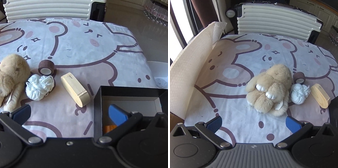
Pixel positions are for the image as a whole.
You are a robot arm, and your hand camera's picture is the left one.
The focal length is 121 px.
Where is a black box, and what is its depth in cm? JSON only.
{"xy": [130, 92], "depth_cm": 26.7}
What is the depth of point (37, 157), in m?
0.044
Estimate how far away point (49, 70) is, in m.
0.320
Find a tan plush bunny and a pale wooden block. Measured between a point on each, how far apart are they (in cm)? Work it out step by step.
Tan plush bunny: at (6, 80), depth ≈ 25.5 cm
Pale wooden block: at (75, 91), depth ≈ 26.8 cm
Gap in the image plane ≈ 16.3 cm
Depth gap = 26.8 − 25.5 = 1.3 cm
Distance = √(gap in the image plane² + depth gap²) = √(16.3² + 1.3²) = 16.4 cm
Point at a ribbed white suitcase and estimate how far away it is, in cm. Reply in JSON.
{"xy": [52, 3], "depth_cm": 46.5}
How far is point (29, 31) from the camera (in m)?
0.474
